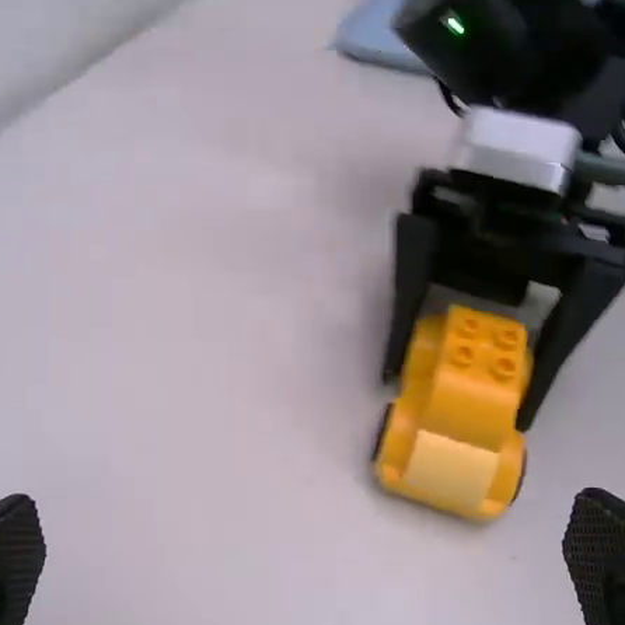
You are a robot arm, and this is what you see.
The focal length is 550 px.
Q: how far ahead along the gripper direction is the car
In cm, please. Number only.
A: 11.7
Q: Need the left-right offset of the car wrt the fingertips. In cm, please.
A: right by 6.6
